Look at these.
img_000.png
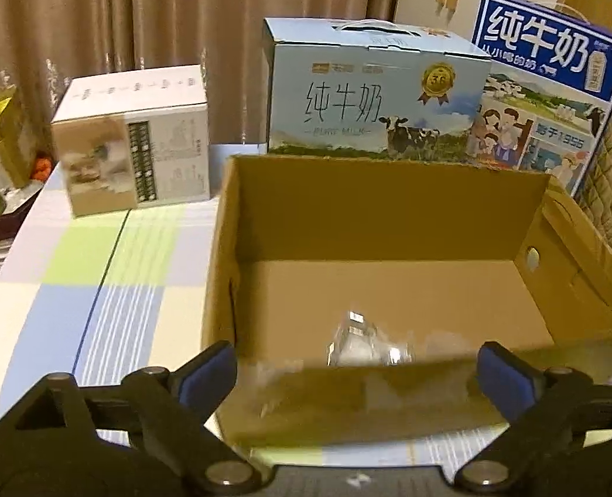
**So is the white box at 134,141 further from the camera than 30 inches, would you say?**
No.

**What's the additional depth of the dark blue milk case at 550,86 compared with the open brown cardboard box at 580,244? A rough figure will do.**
Approx. 5 inches.

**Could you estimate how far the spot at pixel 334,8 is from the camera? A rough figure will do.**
Approx. 47 inches.

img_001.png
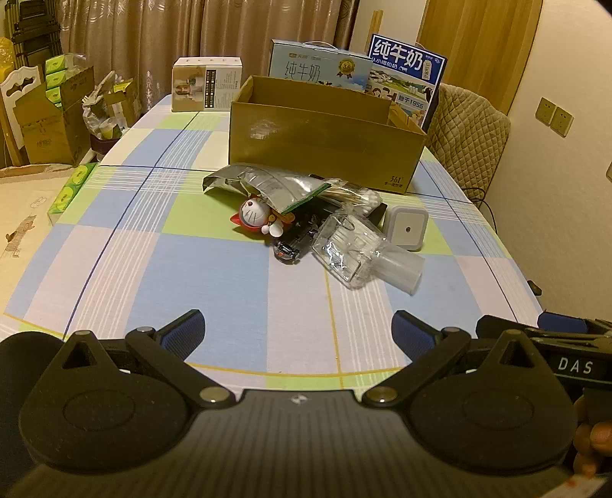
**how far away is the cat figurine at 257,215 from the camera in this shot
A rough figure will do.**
Approx. 14 inches.

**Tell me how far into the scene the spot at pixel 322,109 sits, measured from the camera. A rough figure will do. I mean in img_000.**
Approx. 19 inches.

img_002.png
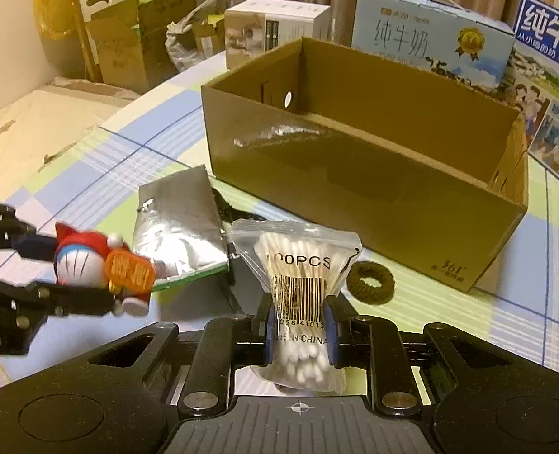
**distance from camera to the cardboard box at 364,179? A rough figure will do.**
Approx. 11 inches.

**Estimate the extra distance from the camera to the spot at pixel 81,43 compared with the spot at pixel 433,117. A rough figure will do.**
Approx. 27 inches.

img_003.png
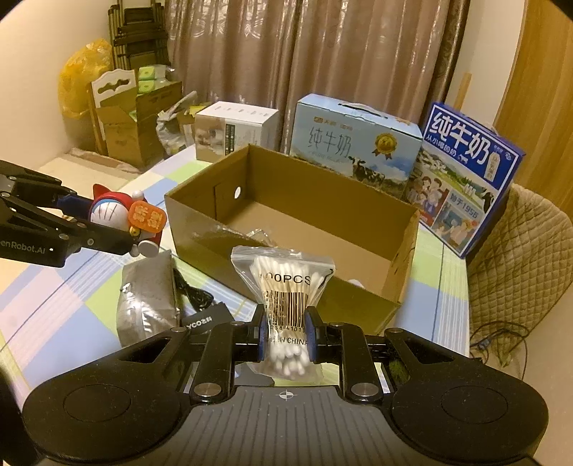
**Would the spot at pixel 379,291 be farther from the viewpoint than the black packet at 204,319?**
Yes.

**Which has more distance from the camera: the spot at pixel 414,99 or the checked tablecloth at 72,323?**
The spot at pixel 414,99.

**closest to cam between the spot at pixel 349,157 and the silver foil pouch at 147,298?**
The silver foil pouch at 147,298.

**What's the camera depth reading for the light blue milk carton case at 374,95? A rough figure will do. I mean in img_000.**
Approx. 19 inches.

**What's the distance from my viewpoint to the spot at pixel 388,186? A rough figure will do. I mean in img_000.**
Approx. 16 inches.

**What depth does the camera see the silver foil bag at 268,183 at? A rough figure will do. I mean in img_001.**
Approx. 13 inches.

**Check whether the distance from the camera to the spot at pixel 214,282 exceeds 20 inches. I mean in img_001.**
No.

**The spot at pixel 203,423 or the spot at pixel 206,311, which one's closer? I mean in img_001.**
The spot at pixel 203,423.

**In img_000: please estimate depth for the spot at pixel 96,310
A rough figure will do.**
Approx. 15 inches.

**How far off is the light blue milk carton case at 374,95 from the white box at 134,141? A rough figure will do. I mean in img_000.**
Approx. 11 inches.

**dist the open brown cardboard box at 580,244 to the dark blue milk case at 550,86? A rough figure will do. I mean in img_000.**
Approx. 10 inches.

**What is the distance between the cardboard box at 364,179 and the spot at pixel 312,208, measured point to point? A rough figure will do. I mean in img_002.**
Approx. 3 inches.

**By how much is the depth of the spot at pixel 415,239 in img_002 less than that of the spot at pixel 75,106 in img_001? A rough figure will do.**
20 inches.

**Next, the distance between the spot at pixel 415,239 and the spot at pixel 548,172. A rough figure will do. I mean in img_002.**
Approx. 15 inches.

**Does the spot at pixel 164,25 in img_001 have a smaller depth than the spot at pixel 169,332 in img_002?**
No.

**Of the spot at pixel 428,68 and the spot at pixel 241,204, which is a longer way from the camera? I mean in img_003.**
The spot at pixel 428,68.

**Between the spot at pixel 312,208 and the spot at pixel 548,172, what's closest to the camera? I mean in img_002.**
The spot at pixel 312,208.

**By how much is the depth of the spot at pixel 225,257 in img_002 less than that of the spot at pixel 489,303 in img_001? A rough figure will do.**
4 inches.

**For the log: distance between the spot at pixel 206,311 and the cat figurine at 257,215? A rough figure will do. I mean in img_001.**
Approx. 5 inches.

